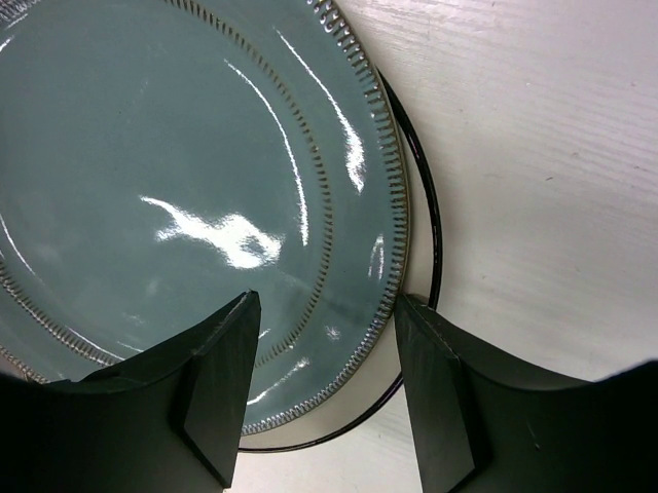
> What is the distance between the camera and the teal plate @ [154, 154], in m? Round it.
Measured from the camera, the teal plate @ [154, 154] is 0.16 metres away.
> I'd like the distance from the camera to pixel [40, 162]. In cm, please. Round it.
The distance between the lens and pixel [40, 162] is 18 centimetres.
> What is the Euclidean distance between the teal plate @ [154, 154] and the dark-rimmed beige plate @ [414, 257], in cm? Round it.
The teal plate @ [154, 154] and the dark-rimmed beige plate @ [414, 257] sit about 11 centimetres from each other.
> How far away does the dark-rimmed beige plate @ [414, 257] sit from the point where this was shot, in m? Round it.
The dark-rimmed beige plate @ [414, 257] appears at a camera distance of 0.16 metres.
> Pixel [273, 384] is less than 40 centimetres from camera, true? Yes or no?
Yes.
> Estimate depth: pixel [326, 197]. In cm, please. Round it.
The distance from the camera to pixel [326, 197] is 15 centimetres.
